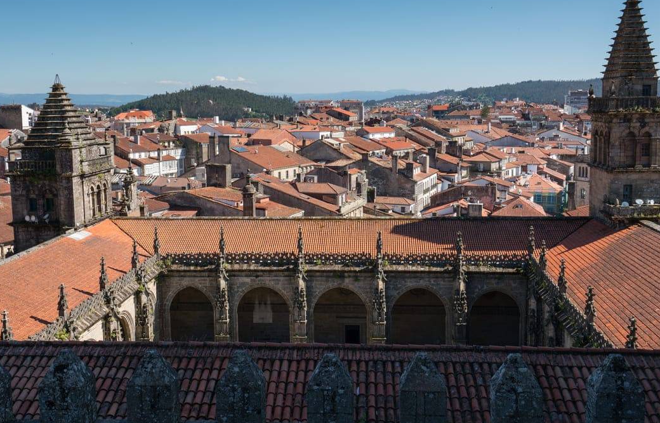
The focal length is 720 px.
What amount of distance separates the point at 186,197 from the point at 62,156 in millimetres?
18546

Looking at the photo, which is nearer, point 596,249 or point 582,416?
point 582,416

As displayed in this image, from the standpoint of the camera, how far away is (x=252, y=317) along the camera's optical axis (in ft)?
121

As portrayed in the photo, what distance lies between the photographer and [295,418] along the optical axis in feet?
38.9

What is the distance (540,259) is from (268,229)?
547 inches

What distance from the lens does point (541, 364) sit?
12993mm

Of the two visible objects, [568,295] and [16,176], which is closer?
[568,295]

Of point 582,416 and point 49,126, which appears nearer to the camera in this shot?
point 582,416

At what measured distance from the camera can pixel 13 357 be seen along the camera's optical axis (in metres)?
13.2

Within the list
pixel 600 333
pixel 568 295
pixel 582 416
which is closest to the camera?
pixel 582 416

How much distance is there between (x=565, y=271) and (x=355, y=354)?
62.7 feet

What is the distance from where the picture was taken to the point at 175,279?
1362 inches

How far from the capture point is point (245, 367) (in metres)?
9.24

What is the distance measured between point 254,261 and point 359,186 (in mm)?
36667

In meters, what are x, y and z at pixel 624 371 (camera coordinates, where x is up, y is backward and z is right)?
(-2.04, -9.26, 3.76)

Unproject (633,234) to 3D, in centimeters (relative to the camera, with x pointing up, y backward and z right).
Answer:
(-101, -3204, 1340)

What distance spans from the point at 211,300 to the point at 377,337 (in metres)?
8.24

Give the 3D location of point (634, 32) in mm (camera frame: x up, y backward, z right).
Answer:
(8669, -34980, 14728)

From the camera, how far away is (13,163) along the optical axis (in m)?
36.3

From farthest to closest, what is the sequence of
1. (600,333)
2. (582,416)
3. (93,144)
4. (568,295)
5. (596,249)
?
(93,144) → (596,249) → (568,295) → (600,333) → (582,416)

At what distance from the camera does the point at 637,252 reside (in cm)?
2917

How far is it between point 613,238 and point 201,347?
24286 millimetres

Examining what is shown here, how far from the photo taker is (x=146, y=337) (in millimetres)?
31227
